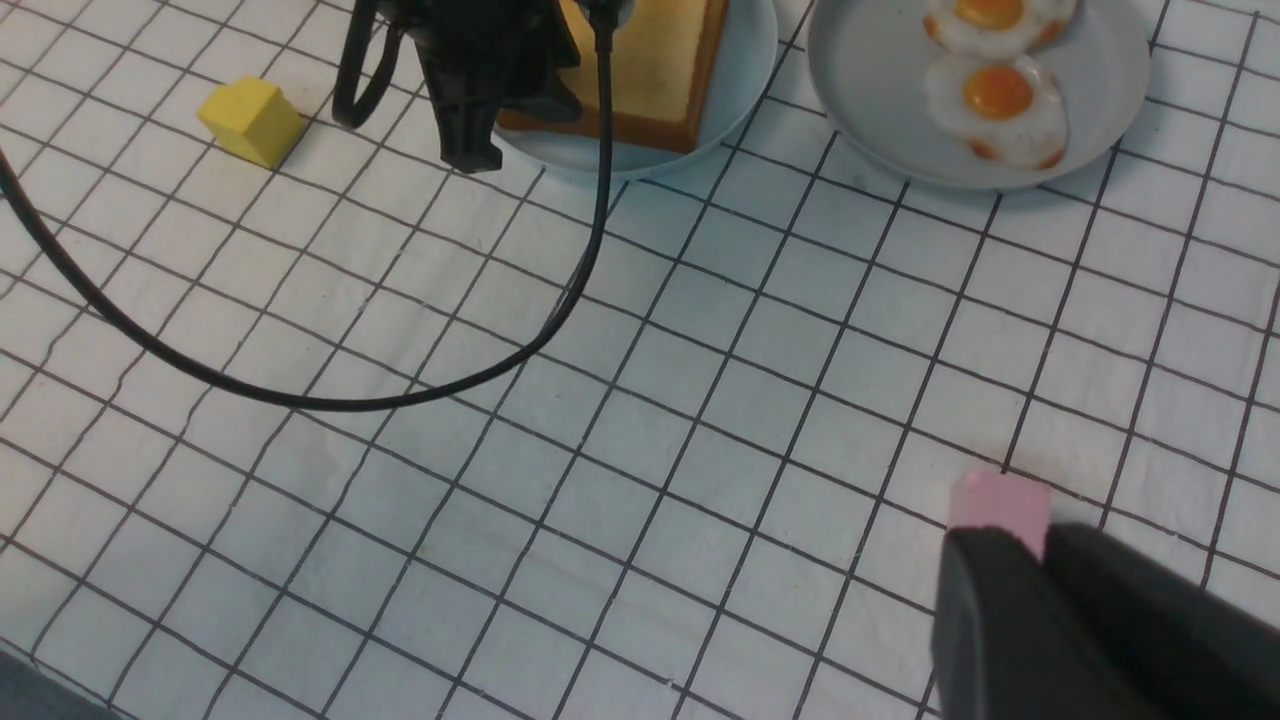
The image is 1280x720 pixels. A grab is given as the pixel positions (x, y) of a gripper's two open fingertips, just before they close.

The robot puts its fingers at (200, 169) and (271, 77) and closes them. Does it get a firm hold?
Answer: Yes

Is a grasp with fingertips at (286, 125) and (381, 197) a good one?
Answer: No

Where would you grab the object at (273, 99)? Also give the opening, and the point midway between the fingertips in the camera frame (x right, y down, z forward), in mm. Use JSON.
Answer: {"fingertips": [[188, 150], [324, 95]], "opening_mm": 85, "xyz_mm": [-239, -151, 541]}

